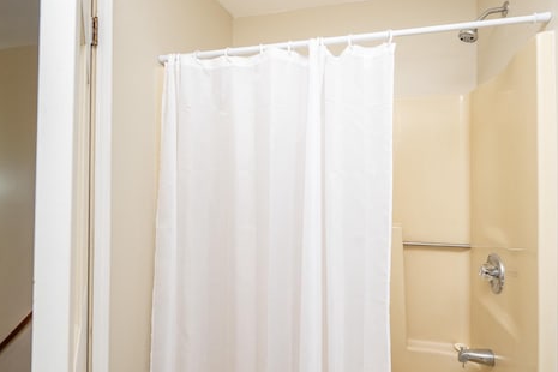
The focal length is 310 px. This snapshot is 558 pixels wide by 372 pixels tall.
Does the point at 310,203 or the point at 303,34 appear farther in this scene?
the point at 303,34

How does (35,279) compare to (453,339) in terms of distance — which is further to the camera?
(453,339)

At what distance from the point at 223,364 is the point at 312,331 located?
1.35 feet

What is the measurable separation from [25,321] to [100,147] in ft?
2.56

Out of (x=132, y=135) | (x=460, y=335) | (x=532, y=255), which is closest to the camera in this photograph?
(x=532, y=255)

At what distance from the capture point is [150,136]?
1323 millimetres

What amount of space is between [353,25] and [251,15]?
27.4 inches

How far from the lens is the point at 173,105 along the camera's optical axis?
4.19 ft

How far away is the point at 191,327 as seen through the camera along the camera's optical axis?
1242 millimetres

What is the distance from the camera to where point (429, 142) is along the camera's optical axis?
1755 mm

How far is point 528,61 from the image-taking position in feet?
3.28

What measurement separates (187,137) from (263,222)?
0.46 metres

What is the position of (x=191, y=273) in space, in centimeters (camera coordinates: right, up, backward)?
(-34, -34, -125)

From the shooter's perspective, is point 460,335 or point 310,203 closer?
point 310,203

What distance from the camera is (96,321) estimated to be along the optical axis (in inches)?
42.6

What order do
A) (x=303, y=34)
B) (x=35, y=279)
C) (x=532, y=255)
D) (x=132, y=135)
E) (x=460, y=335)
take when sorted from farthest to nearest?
(x=303, y=34), (x=460, y=335), (x=132, y=135), (x=532, y=255), (x=35, y=279)

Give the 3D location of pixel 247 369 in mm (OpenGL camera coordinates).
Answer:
(-112, -678, -1189)

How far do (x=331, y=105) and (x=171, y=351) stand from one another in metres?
1.12

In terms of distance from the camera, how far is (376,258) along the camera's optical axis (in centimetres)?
103

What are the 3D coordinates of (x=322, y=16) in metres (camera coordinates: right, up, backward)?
(0.28, 1.09, -1.95)

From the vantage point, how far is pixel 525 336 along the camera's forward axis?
1.04 metres

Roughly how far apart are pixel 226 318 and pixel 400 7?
1916 mm

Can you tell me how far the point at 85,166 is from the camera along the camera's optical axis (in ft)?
3.43
